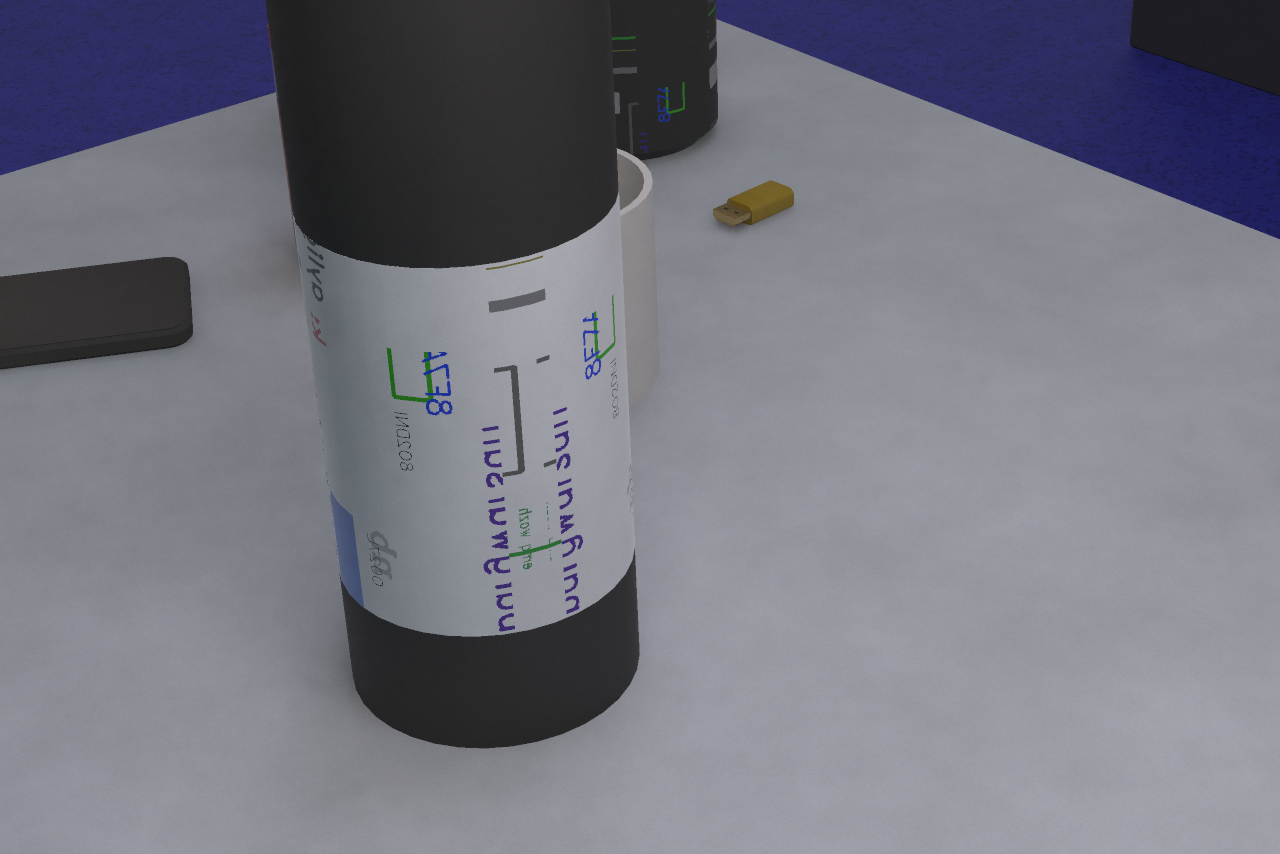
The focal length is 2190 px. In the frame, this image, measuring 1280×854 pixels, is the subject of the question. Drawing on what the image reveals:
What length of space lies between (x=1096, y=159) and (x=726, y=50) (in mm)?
1565

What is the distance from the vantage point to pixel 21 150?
8.941 feet

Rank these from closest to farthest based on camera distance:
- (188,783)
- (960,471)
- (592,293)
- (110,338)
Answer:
(592,293) → (188,783) → (960,471) → (110,338)

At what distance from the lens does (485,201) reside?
54.6 centimetres

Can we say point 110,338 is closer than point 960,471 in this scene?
No

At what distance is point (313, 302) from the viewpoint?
0.583 m

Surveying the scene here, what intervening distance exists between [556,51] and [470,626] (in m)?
0.167

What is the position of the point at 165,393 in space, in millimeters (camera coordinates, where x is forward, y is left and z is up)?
(820, 178, 13)

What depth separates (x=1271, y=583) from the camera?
27.11 inches

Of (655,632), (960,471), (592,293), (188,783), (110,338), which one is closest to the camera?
(592,293)

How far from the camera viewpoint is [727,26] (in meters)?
1.132

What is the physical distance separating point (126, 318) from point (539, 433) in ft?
1.069

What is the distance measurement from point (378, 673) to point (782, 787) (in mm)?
122

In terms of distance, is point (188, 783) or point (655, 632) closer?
point (188, 783)

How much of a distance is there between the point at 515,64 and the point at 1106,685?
26.2 cm

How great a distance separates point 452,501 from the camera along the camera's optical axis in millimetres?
589

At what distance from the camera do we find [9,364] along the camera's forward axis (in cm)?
83.9

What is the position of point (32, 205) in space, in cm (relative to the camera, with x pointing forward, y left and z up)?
(97.1, 27.0, 9.8)

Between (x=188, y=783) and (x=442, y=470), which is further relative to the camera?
(x=188, y=783)

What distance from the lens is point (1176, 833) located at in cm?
59.1

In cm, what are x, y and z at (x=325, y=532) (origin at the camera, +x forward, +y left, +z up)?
(73.4, 10.6, -3.5)

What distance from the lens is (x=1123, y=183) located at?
94.9cm

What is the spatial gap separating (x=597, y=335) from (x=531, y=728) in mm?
122
